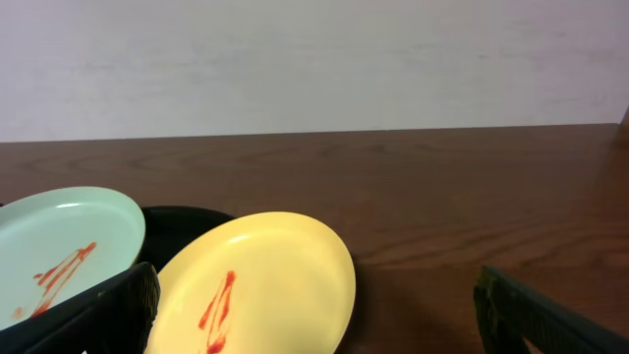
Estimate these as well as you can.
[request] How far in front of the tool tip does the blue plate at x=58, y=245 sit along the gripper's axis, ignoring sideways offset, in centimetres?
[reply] 20.0 cm
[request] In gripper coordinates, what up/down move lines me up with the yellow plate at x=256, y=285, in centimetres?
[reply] down by 13.6 cm
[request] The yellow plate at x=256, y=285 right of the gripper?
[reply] nope
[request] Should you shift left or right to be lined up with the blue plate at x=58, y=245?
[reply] left
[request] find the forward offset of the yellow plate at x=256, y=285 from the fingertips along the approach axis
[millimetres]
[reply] 146 mm
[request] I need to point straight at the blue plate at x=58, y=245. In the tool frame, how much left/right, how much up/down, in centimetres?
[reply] left by 27.0 cm / down by 13.5 cm
